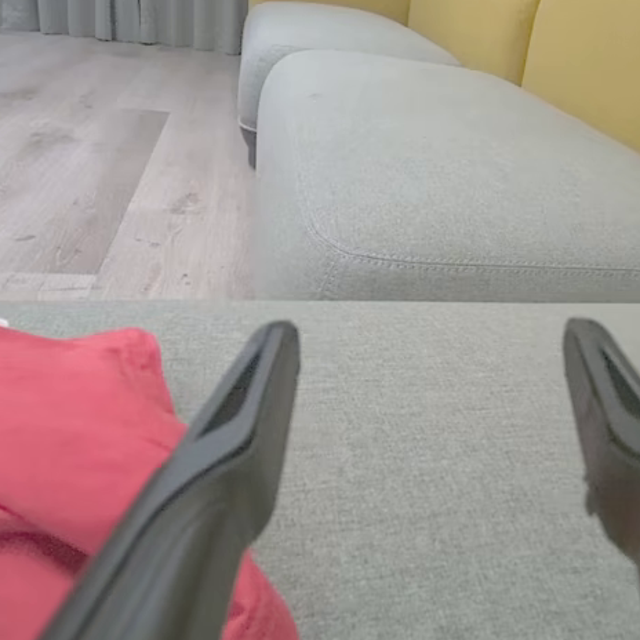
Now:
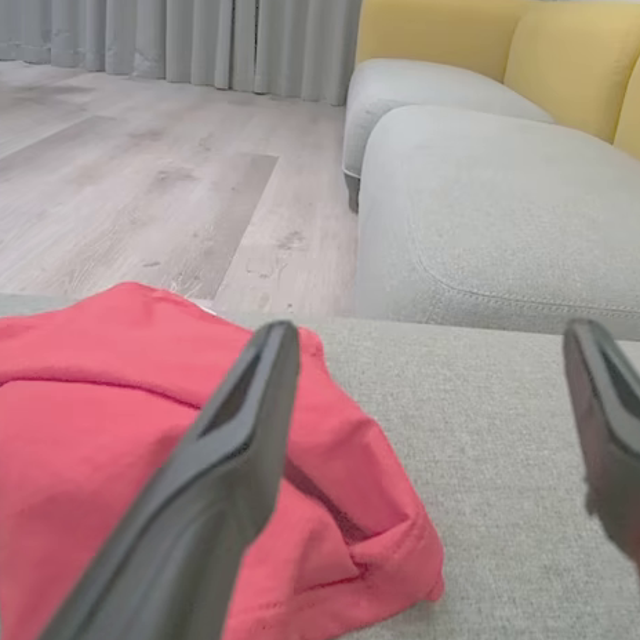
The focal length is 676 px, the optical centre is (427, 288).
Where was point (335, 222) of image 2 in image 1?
[234, 181]
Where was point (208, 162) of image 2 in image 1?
[90, 120]
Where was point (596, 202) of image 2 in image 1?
[503, 148]
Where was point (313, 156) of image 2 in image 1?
[208, 110]
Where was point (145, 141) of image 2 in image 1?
[17, 100]
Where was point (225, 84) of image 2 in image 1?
[108, 35]
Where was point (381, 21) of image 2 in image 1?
out of view
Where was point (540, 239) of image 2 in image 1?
[443, 192]
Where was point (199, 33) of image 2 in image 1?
out of view
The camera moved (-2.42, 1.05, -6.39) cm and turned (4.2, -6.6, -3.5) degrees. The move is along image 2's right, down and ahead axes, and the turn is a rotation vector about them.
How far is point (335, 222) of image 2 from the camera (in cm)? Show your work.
In image 1: (234, 181)
Lens distortion: small
Corrected for the turn = (234, 181) rotated by (-4.2, 6.6, 3.5) degrees = (322, 225)
Shift in x = 322 - 335 = -13 px
Pixels from centre = 322 - 427 = -105 px
Depth = (focal length * move right - pixels from centre * move ahead) / shift = (676 * (-2.42) - (-105) * (-6.39)) / (-13) = (-1635.92 - 670.95) / (-13) = -2306.87 / (-13) = 177.5 cm
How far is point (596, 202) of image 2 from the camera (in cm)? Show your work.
In image 1: (503, 148)
Lens distortion: small
Corrected for the turn = (503, 148) rotated by (-4.2, 6.6, 3.5) degrees = (589, 204)
Shift in x = 589 - 596 = -7 px, too small to triangulate
Depth by eye ≈ 87.0 cm
